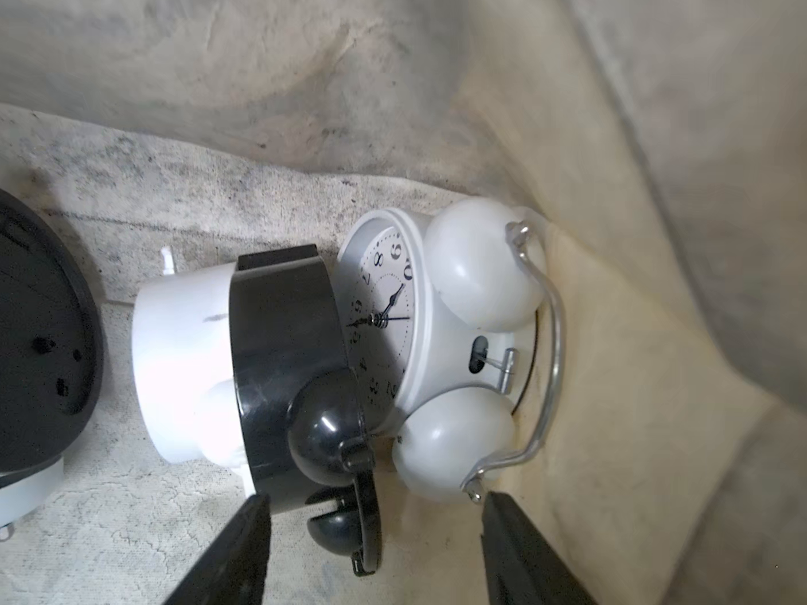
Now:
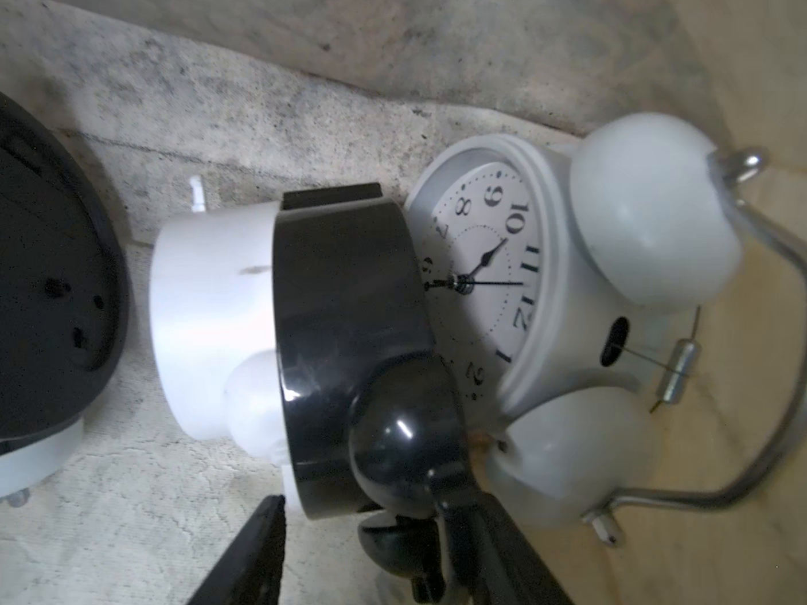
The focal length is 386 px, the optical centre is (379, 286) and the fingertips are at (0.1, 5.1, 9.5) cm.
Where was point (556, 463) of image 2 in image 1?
[439, 446]
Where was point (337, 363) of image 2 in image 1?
[278, 381]
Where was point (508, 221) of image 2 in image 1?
[405, 270]
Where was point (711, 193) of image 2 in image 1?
[508, 251]
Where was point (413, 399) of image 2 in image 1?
[331, 399]
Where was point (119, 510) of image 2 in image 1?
[97, 539]
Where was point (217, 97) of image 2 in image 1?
[180, 178]
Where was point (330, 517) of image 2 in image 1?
[284, 514]
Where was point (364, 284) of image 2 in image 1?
[300, 321]
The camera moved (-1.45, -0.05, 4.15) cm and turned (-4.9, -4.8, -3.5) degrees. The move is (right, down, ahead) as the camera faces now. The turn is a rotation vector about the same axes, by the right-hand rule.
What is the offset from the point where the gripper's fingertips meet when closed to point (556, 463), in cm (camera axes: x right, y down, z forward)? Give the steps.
Same point in image 1: (439, 446)
Lens distortion: small
Without the rotation = (439, 446) rotated by (4.9, 4.8, 3.5) degrees = (461, 415)
Shift in x = 461 - 556 = -95 px
Pixels from centre = 461 - 379 = 82 px
Depth = (focal length · move right - pixels from centre · move ahead) / shift = (386 · (-1.45) - 82 · 4.15) / (-95) = (-559.7 - 340.3) / (-95) = -900 / (-95) = 9.5 cm
Right of the camera ≈ 4.3 cm
Down from the camera ≈ 4.0 cm
Offset = (right, down, depth) - fingertips = (4.3, 4.0, 9.5) - (0.1, 5.1, 9.5) = (4.2, -1.1, 0.0) cm
Would closing now pinch that exact spot? maybe
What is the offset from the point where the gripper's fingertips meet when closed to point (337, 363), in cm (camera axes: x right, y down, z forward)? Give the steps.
Same point in image 1: (278, 381)
Lens distortion: small
Without the rotation = (278, 381) rotated by (4.9, 4.8, 3.5) degrees = (309, 340)
Shift in x = 309 - 337 = -28 px
Pixels from centre = 309 - 379 = -70 px
Depth = (focal length · move right - pixels from centre · move ahead) / shift = (386 · (-1.45) - (-70) · 4.15) / (-28) = (-559.7 - (-290.5)) / (-28) = -269.2 / (-28) = 9.6 cm
Right of the camera = (x - centre x) · depth / focal length = (337 - 379) · 9.6 / 386 = -1.0 cm
Down from the camera = (y - centre y) · depth / focal length = (363 - 286) · 9.6 / 386 = 1.9 cm
Offset = (right, down, depth) - fingertips = (-1.0, 1.9, 9.6) - (0.1, 5.1, 9.5) = (-1.1, -3.2, 0.1) cm
Would closing now pinch that exact spot? no
